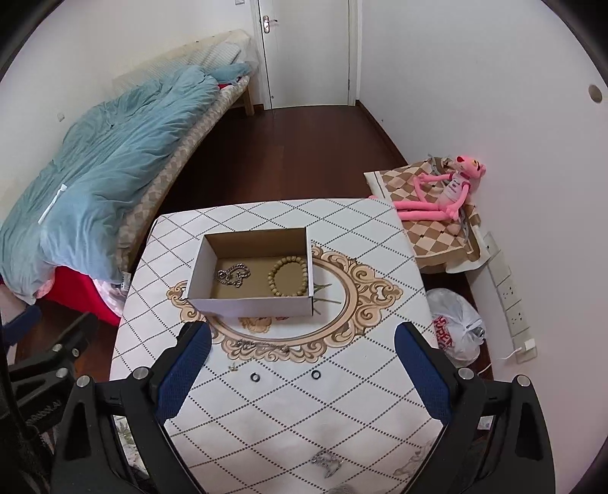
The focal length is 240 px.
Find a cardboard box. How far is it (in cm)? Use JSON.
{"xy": [258, 249], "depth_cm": 40.7}
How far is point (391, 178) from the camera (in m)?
0.878
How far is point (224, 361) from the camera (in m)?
0.320
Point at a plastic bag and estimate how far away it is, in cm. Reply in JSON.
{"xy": [459, 325], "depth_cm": 58.2}
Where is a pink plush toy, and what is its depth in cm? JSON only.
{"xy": [467, 175], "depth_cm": 63.1}
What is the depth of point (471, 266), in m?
0.659
